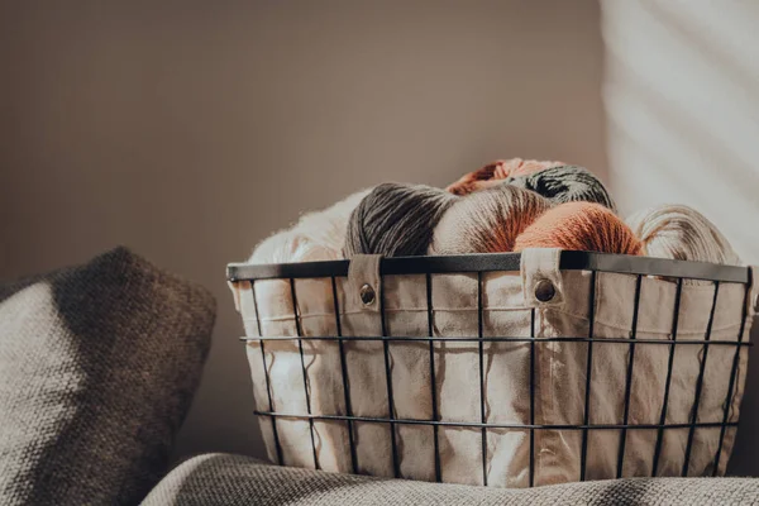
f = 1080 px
[request] From where the camera stands, is the white yarn ball @ (310, 235) or the wire basket closer?
[reply] The wire basket
